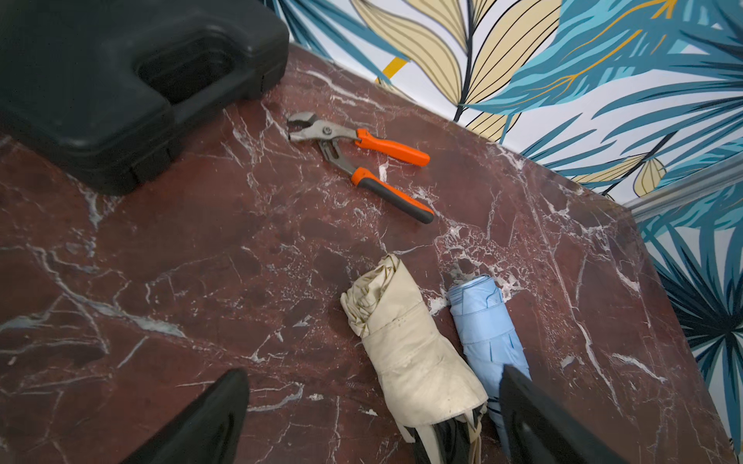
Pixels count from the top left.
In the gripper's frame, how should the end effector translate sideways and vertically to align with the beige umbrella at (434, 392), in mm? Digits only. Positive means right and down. [+48, +102]
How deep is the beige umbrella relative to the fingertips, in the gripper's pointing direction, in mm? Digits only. 61
